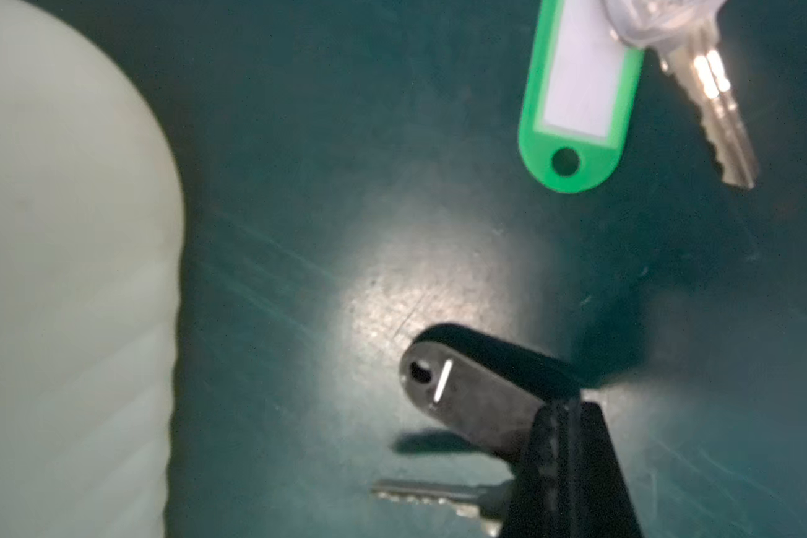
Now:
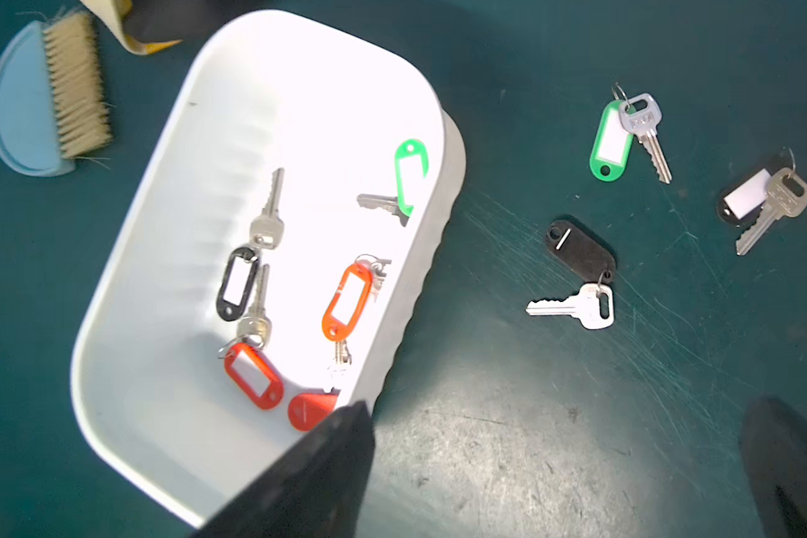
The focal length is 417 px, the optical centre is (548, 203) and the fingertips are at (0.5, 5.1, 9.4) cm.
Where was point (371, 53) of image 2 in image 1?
out of view
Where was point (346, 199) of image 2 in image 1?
out of view
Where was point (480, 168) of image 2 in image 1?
[229, 173]
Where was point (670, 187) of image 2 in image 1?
[752, 198]
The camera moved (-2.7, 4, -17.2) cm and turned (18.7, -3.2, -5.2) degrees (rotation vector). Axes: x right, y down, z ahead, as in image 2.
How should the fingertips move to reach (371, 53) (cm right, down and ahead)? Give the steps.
In image 1: out of view, so can't triangulate
Depth by eye ~ 22.0 cm
Right of the camera ~ -9.4 cm
Down from the camera ~ -7.3 cm
From the fingertips = (right, down, depth) - fingertips = (-9.4, -7.3, 22.0) - (0.5, 5.1, 9.4) = (-9.9, -12.4, 12.6) cm
Would the fingertips close on that exact spot? no
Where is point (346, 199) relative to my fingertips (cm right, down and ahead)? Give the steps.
In image 1: out of view, so can't triangulate
Depth by eye ~ 28.4 cm
Right of the camera = (x - centre x) * depth / focal length = (346 - 548) * 28.4 / 417 = -13.8 cm
Down from the camera = (y - centre y) * depth / focal length = (199 - 203) * 28.4 / 417 = -0.3 cm
From the fingertips = (right, down, depth) - fingertips = (-13.8, -0.3, 28.4) - (0.5, 5.1, 9.4) = (-14.3, -5.4, 19.0) cm
Would the fingertips close on that exact spot? no
